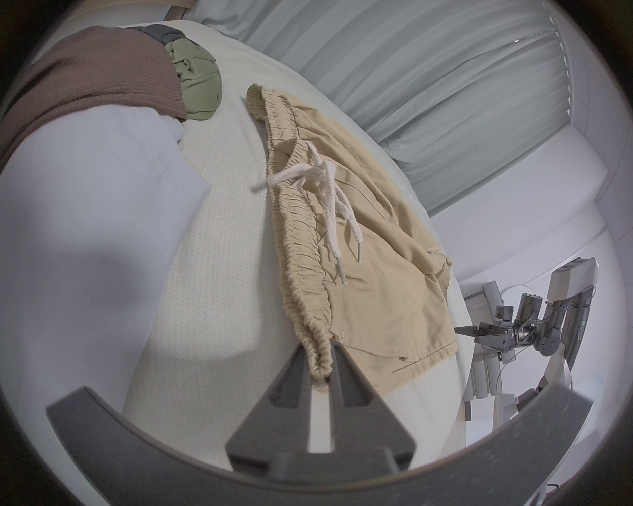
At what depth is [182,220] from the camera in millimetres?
71

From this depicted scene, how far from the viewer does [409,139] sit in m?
1.072

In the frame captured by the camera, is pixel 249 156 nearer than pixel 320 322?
No

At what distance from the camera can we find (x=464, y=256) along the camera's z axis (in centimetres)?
161.4

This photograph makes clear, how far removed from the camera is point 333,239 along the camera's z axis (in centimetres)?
11.9

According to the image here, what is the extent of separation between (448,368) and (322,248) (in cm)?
36.0

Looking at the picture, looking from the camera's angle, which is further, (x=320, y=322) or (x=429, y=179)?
(x=429, y=179)

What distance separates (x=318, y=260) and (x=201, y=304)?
0.236 ft

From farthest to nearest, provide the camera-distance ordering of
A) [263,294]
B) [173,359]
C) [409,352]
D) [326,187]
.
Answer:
1. [409,352]
2. [326,187]
3. [263,294]
4. [173,359]

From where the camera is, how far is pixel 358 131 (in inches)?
29.36

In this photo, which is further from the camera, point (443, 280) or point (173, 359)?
point (443, 280)

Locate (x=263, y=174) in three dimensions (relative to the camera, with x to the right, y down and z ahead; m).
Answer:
(-0.045, -0.068, 0.135)

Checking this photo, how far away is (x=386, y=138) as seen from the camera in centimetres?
112.4

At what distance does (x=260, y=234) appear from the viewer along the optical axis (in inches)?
4.34

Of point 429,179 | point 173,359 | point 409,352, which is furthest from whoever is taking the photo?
point 429,179

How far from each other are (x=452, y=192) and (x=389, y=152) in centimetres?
101.2

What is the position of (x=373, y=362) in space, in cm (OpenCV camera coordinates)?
(4.3, 8.3, 11.3)

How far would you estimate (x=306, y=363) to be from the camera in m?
0.068

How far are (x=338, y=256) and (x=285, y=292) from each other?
4.5 cm

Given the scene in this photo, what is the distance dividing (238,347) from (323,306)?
50mm

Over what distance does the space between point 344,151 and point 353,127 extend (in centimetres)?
75.4

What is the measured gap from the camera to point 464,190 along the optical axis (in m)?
1.501

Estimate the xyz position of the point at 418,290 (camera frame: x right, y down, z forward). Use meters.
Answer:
(0.152, 0.055, 0.229)
